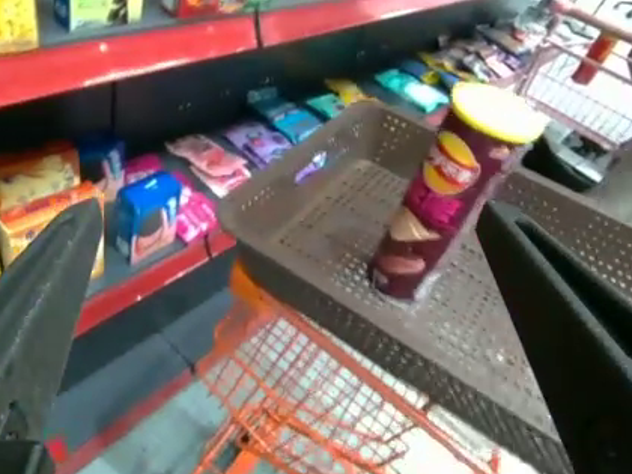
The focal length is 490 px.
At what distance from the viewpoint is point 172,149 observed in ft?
3.055

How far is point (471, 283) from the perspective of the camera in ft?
1.831

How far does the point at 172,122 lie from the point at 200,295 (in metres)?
0.419

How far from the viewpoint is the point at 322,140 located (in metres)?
0.567

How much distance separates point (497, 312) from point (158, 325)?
0.763 meters

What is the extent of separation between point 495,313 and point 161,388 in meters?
0.768

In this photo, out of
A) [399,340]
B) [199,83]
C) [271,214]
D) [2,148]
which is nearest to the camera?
[399,340]

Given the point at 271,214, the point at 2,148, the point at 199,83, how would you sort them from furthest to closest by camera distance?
the point at 199,83 → the point at 2,148 → the point at 271,214

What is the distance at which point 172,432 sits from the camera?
3.594 ft

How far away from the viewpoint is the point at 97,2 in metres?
0.449

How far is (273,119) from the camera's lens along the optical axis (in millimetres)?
1085

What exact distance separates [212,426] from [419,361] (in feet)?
2.893

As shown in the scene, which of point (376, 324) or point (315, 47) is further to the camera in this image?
point (315, 47)

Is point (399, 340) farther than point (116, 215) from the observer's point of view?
No

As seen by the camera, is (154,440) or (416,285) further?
(154,440)

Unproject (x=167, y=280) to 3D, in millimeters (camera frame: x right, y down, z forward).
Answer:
(-249, 73, 803)

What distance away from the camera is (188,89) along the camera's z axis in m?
0.914

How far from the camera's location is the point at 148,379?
1047 millimetres

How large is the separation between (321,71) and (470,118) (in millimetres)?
904

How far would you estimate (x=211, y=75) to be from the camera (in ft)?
3.094

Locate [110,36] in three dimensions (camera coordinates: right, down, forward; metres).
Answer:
(-0.203, -0.197, 0.461)

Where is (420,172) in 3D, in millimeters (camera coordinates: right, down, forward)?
(88, -57, 443)

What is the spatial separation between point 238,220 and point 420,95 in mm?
1056
